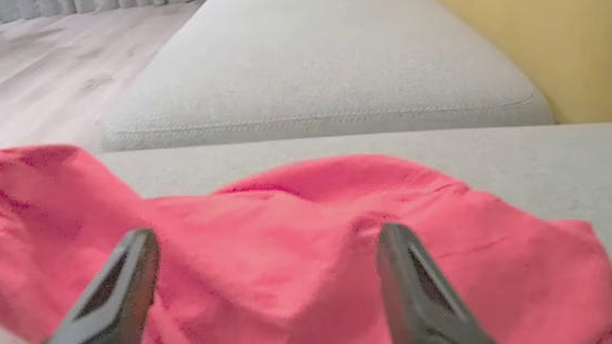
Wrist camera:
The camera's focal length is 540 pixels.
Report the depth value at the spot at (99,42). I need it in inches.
Around 106.1 inches.

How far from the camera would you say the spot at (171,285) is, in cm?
Close to 19.4 centimetres.

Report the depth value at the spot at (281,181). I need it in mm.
Roughly 281 millimetres from the viewpoint.

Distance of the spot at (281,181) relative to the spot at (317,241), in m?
~0.083 metres

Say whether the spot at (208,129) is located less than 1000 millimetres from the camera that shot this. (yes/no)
yes

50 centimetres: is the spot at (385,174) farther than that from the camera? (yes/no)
no

